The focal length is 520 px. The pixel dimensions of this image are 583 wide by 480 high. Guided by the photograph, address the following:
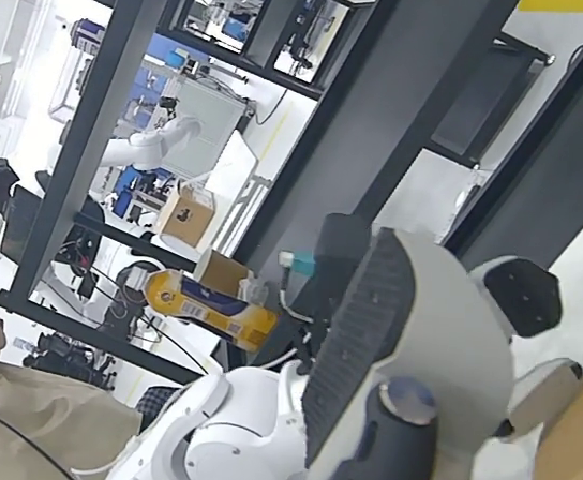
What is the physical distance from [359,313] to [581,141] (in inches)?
36.31

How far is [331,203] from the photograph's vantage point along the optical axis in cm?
69.8

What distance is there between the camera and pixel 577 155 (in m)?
0.909

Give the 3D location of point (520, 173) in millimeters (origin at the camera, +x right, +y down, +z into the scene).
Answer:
(372, -106, 998)

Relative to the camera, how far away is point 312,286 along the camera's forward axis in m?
0.359

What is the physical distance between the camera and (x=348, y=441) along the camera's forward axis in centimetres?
8.2

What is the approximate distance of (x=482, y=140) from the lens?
5.577 feet

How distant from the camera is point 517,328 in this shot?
0.407 metres

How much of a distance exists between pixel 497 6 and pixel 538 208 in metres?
0.450

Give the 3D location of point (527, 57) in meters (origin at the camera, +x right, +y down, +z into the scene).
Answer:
(0.641, -0.495, 1.625)

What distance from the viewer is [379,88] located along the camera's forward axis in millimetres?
718

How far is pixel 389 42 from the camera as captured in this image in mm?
761

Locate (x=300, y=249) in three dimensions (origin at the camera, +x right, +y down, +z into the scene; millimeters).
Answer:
(8, 21, 731)

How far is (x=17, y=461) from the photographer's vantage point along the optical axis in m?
0.680
